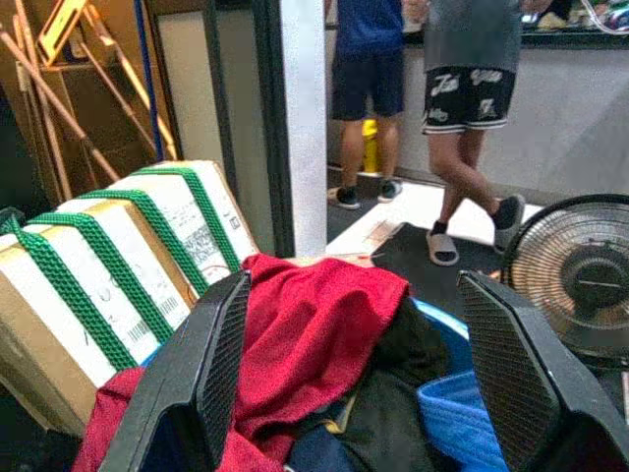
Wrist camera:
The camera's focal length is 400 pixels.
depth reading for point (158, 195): 36.9 cm
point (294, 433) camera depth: 32.2 cm
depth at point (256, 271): 36.4 cm
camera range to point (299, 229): 121.2 cm
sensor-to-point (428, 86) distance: 128.8 cm
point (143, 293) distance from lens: 33.8 cm
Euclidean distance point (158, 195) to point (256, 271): 11.6 cm
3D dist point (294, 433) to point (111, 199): 25.8 cm
